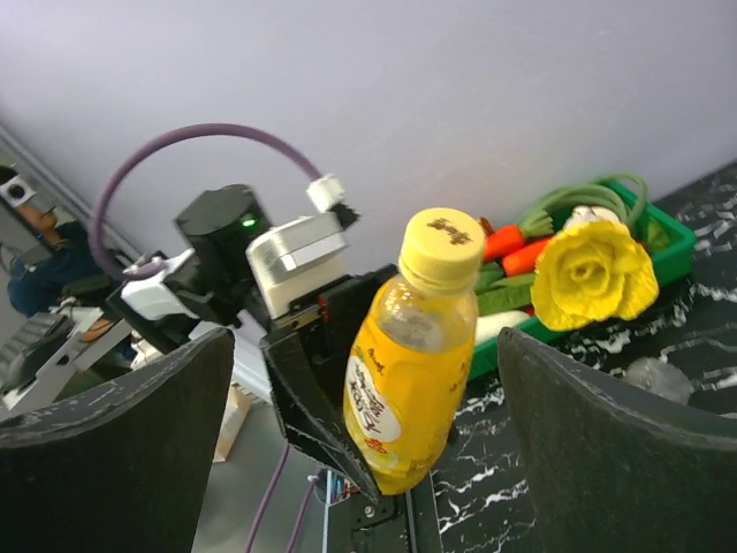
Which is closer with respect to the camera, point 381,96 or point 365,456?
point 365,456

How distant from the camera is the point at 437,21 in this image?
0.637 meters

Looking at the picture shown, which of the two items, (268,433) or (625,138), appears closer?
(625,138)

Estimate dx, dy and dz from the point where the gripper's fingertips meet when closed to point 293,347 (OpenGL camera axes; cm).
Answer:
(-4.6, -2.0, -12.0)

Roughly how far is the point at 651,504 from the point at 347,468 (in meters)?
0.242

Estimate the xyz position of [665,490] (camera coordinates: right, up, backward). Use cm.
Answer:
(4.3, -3.0, -6.5)

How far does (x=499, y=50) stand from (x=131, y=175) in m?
0.616

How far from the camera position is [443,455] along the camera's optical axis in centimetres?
61.2

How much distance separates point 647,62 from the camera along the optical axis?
2.192 ft

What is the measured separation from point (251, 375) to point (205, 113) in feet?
1.353

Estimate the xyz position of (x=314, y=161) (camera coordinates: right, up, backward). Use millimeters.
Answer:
(-96, 197, -744)

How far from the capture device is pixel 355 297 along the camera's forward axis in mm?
298

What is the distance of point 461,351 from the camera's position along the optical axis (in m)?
0.196

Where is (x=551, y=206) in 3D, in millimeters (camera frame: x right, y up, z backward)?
(292, 122, -738)

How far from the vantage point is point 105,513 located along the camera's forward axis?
7.7 centimetres

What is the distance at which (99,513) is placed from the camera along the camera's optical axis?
75mm

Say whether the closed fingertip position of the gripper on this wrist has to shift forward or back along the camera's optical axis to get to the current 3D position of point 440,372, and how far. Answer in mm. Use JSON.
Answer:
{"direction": "forward", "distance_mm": 50}

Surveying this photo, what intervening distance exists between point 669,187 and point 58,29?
3.165ft

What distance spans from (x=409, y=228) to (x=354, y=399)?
11.8cm

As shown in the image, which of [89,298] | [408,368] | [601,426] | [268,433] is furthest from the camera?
[268,433]

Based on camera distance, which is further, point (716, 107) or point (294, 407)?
point (716, 107)

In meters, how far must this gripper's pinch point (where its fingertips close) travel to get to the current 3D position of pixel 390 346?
0.049

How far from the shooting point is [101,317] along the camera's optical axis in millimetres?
733

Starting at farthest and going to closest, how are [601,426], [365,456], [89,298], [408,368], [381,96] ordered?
[89,298] → [381,96] → [365,456] → [408,368] → [601,426]

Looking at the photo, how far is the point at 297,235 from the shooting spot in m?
0.250

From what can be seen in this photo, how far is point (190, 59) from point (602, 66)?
0.614 meters

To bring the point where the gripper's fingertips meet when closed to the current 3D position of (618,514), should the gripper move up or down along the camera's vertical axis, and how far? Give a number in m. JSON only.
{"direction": "down", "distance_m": 0.021}
